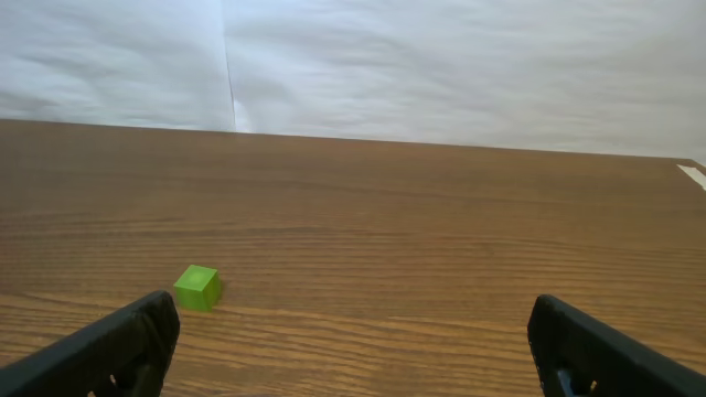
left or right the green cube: left
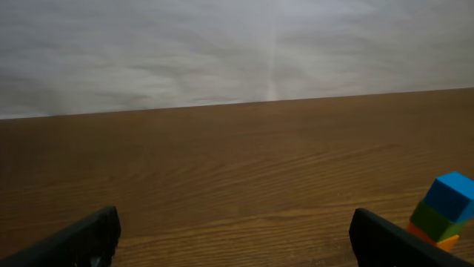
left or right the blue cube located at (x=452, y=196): right
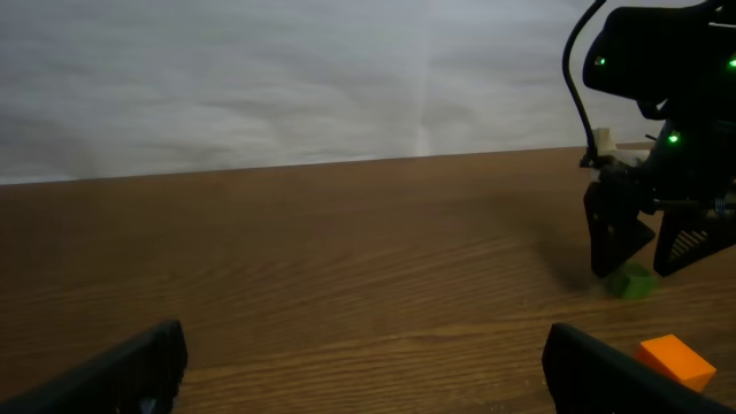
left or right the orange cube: right
